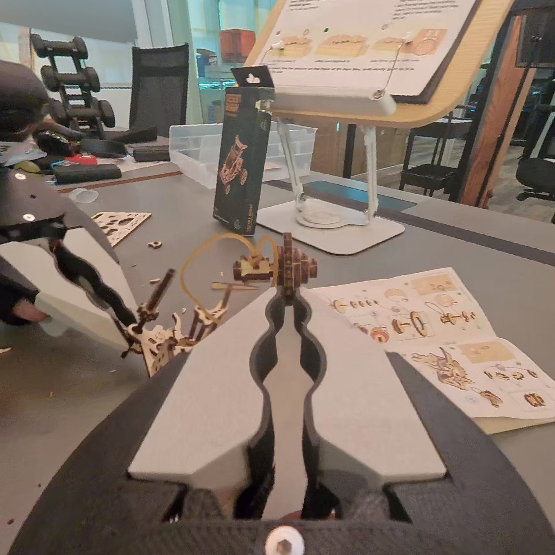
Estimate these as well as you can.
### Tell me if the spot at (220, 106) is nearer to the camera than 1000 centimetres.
Yep

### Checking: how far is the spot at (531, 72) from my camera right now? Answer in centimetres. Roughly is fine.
Roughly 218 centimetres

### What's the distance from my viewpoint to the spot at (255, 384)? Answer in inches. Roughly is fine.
Roughly 3 inches

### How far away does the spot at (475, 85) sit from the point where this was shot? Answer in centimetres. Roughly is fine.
Roughly 347 centimetres

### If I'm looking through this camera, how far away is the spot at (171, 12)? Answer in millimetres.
Roughly 4847 millimetres

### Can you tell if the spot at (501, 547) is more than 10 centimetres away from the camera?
Nope

